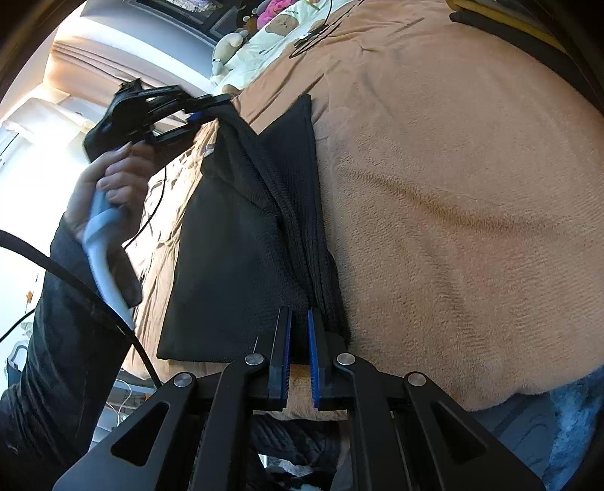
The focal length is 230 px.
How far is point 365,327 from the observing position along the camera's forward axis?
13.7cm

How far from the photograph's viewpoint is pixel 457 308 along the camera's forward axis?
106 millimetres

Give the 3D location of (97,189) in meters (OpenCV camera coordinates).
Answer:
(-0.200, -0.067, 0.171)

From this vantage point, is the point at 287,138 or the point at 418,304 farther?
the point at 287,138

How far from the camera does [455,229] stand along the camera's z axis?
0.397ft

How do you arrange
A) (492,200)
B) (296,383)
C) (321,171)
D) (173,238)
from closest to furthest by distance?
(492,200) → (296,383) → (321,171) → (173,238)

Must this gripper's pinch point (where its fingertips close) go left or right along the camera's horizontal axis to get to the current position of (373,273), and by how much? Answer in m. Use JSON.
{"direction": "right", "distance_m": 0.043}

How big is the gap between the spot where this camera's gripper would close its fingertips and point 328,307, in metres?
0.028

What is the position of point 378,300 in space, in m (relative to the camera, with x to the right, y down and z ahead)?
(0.045, 0.025, 0.139)

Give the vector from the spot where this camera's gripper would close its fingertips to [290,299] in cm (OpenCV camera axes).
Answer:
(-0.9, -0.8, 3.9)

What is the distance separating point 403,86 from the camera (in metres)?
0.192

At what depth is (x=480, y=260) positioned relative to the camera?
0.105 meters

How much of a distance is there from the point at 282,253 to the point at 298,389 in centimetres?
10.1

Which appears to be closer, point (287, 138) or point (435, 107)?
point (435, 107)

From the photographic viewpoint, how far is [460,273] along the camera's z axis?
4.37 inches

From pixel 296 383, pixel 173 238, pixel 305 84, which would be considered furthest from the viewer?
pixel 173 238

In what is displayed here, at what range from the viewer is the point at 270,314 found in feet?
0.578

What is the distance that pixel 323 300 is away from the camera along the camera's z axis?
6.14 inches

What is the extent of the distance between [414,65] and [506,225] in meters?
0.221

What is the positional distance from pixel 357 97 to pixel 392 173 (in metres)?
0.142

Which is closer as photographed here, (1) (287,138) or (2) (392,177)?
(2) (392,177)

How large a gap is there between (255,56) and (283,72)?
39.35 inches

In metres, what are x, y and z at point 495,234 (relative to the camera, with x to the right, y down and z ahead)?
(0.106, -0.013, 0.103)

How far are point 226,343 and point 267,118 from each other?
0.425 metres

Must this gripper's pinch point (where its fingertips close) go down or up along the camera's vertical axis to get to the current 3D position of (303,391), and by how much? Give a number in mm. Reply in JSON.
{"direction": "down", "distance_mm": 52}

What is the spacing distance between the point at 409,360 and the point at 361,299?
0.049 meters

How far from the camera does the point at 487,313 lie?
3.68 inches
